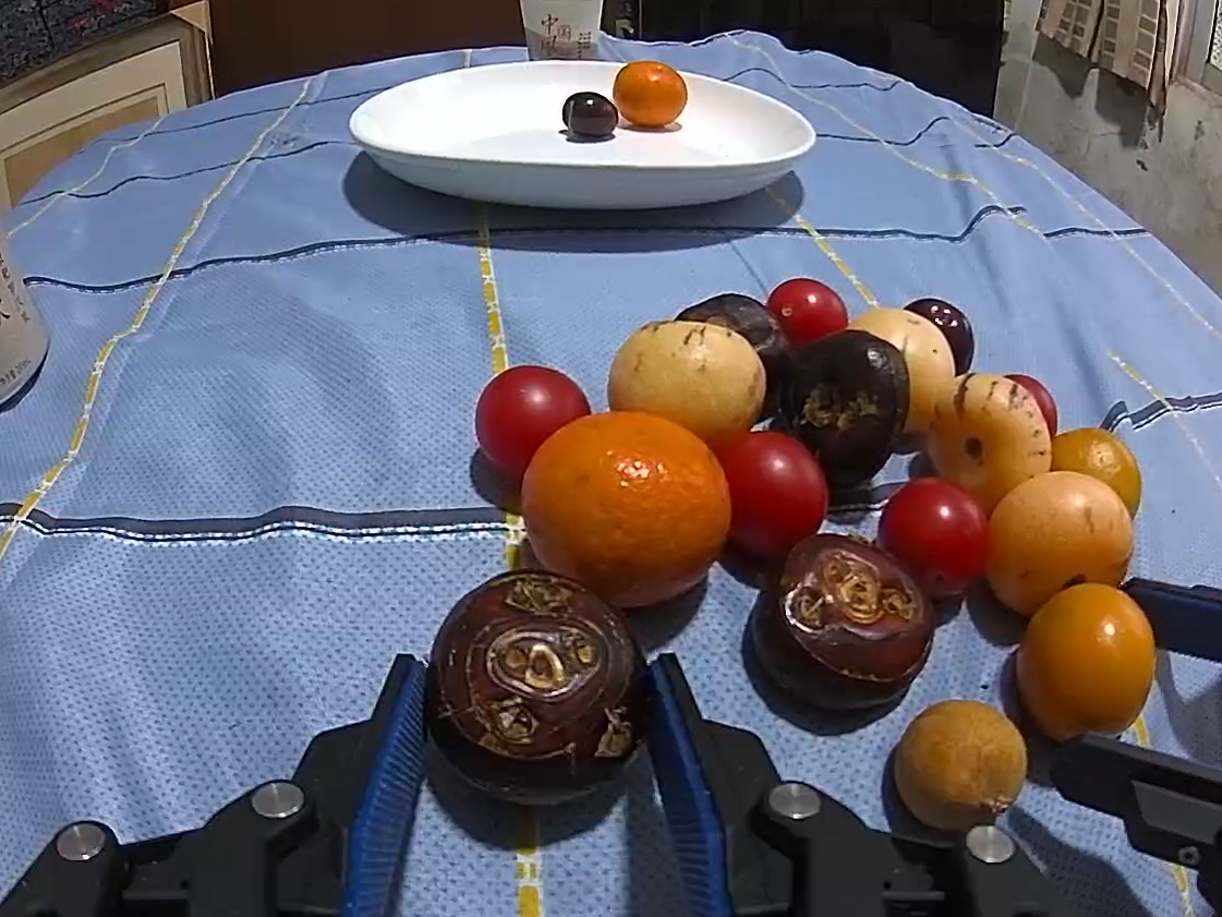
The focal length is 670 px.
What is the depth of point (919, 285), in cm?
25.6
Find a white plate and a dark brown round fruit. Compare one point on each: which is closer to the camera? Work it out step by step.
White plate: pixel (479, 132), depth ~ 36.2 cm
Dark brown round fruit: pixel (533, 668), depth ~ 10.9 cm
Compare the depths: 10.9 < 36.2
Closer: dark brown round fruit
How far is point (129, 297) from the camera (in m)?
0.26
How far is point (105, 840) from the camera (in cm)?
6.4
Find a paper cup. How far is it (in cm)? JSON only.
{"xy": [564, 19], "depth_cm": 42.5}
